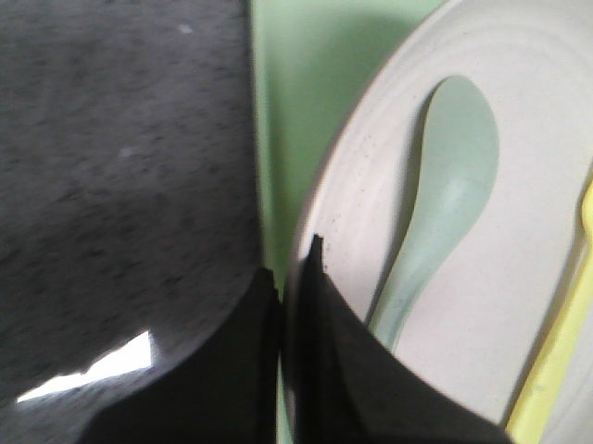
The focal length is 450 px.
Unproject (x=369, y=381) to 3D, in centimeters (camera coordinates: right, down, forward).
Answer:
(1.1, 2.8, 7.1)

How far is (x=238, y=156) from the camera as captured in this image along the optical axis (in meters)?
0.21

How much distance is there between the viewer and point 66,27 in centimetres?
17.6

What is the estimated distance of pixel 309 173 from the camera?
225 millimetres

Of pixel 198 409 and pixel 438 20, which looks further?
pixel 438 20

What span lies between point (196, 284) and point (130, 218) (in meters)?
0.04

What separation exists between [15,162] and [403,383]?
6.10 inches

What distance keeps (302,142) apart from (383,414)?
0.17 m

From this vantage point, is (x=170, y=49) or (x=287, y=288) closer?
(x=287, y=288)

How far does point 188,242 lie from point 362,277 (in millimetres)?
77

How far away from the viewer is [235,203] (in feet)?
0.67

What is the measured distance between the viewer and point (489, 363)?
0.658 ft

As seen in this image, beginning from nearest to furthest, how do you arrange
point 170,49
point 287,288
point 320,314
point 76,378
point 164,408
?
point 164,408, point 320,314, point 287,288, point 76,378, point 170,49

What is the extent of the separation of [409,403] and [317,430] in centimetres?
2.0

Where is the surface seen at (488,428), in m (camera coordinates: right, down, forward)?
(0.025, 0.030, 0.060)

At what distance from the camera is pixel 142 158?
18.6cm

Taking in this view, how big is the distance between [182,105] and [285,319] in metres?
0.12

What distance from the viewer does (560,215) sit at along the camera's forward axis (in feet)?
0.68

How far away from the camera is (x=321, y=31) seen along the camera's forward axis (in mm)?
234

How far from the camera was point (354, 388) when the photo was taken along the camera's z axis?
0.07 metres

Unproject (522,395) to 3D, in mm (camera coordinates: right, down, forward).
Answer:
(105, 91, 214)

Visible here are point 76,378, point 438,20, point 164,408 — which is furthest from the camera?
point 76,378

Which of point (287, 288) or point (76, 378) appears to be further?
point (76, 378)
